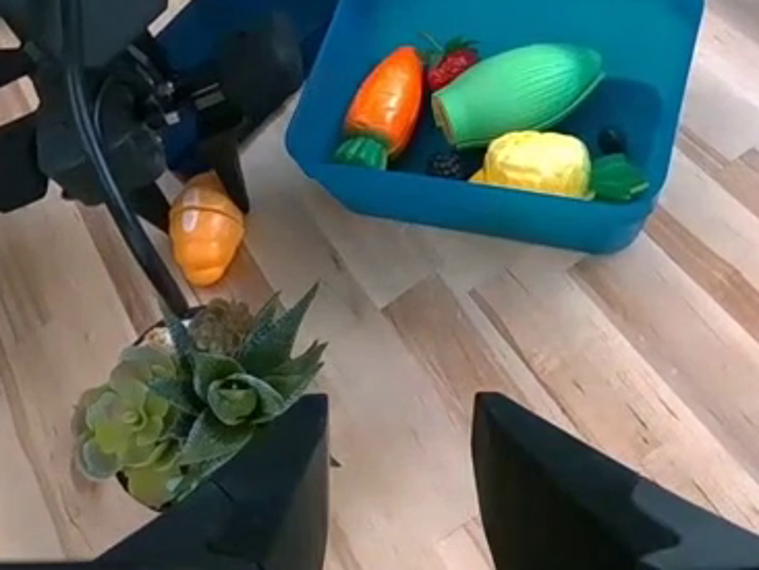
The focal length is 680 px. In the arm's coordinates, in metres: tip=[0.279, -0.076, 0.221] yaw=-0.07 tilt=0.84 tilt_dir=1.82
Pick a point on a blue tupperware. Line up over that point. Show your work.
Blue tupperware: pixel (619, 13)
Going straight down, the gripper lands at: (536, 544)
Gap right in the image ~ 0.073 m
Gap up in the image ~ 0.248 m
Image right, in the arm's axes = (cos(yaw), sin(yaw)) = (cos(-0.07), sin(-0.07)) = (0.998, -0.070)
Image up, in the arm's axes = (-sin(yaw), cos(yaw)) = (0.070, 0.998)
Move = gap right * image right + gap up * image up = 0.073 * (0.998, -0.070) + 0.248 * (0.070, 0.998) = (0.090, 0.242) m
New position = tip + move = (0.279, -0.076) + (0.090, 0.242) = (0.369, 0.166) m
Length of the move = sqrt(0.090**2 + 0.242**2) = 0.258 m
Lined up to begin with (within 0.02 m)? 0.258 >= 0.02, so no
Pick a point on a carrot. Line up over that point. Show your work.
Carrot: pixel (384, 106)
Going straight down, the gripper lands at: (536, 544)
Gap right in the image ~ -0.054 m
Gap up in the image ~ 0.232 m
Image right, in the arm's axes = (cos(yaw), sin(yaw)) = (cos(-0.07), sin(-0.07)) = (0.998, -0.070)
Image up, in the arm's axes = (-sin(yaw), cos(yaw)) = (0.070, 0.998)
Move = gap right * image right + gap up * image up = -0.054 * (0.998, -0.070) + 0.232 * (0.070, 0.998) = (-0.038, 0.235) m
New position = tip + move = (0.279, -0.076) + (-0.038, 0.235) = (0.241, 0.159) m
Length of the move = sqrt((-0.038)**2 + 0.235**2) = 0.238 m
Lined up to begin with (within 0.02 m)? 0.238 >= 0.02, so no
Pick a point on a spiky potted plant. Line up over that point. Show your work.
Spiky potted plant: pixel (210, 378)
Going straight down, the gripper lands at: (536, 544)
Gap right in the image ~ -0.120 m
Gap up in the image ~ 0.062 m
Image right, in the arm's axes = (cos(yaw), sin(yaw)) = (cos(-0.07), sin(-0.07)) = (0.998, -0.070)
Image up, in the arm's axes = (-sin(yaw), cos(yaw)) = (0.070, 0.998)
Move = gap right * image right + gap up * image up = -0.120 * (0.998, -0.070) + 0.062 * (0.070, 0.998) = (-0.115, 0.070) m
New position = tip + move = (0.279, -0.076) + (-0.115, 0.070) = (0.164, -0.006) m
Length of the move = sqrt((-0.115)**2 + 0.070**2) = 0.135 m
Lined up to begin with (within 0.02 m)? 0.135 >= 0.02, so no
